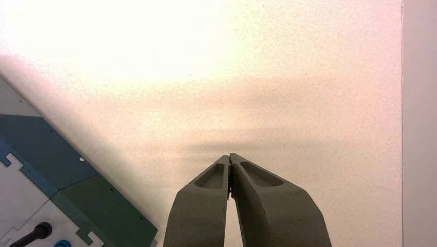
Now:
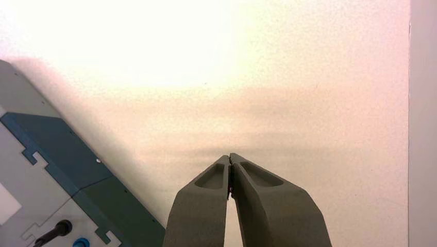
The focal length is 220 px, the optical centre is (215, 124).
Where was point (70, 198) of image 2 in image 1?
[49, 200]
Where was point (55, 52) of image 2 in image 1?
[31, 48]
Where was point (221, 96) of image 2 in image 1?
[208, 88]
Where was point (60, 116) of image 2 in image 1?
[40, 114]
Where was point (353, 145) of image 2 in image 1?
[346, 133]
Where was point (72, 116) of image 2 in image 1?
[54, 114]
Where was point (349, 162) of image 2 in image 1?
[341, 151]
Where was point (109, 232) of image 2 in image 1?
[91, 233]
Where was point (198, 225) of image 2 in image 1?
on the gripper
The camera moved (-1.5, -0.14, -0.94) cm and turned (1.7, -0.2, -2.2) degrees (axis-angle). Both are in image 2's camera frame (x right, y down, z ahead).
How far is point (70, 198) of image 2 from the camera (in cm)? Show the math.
In image 1: (49, 200)
Lens distortion: small
Corrected for the turn = (49, 200) rotated by (-1.7, 0.2, 2.2) degrees = (46, 201)
Disparity in x = 46 - 70 = -24 px
Pixels from centre = 46 - 215 = -169 px
Depth = (focal length · move right - pixels from centre · move ahead) / disparity = (220 · (-1.5) - (-169) · (-0.94)) / (-24) = (-330 - 158.86) / (-24) = -488.86 / (-24) = 20.4 cm
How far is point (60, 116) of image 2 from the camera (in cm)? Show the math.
In image 1: (40, 114)
Lens distortion: small
Corrected for the turn = (40, 114) rotated by (-1.7, 0.2, 2.2) degrees = (42, 114)
Disparity in x = 42 - 60 = -18 px
Pixels from centre = 42 - 215 = -173 px
Depth = (focal length · move right - pixels from centre · move ahead) / disparity = (220 · (-1.5) - (-173) · (-0.94)) / (-18) = (-330 - 162.62) / (-18) = -492.62 / (-18) = 27.4 cm
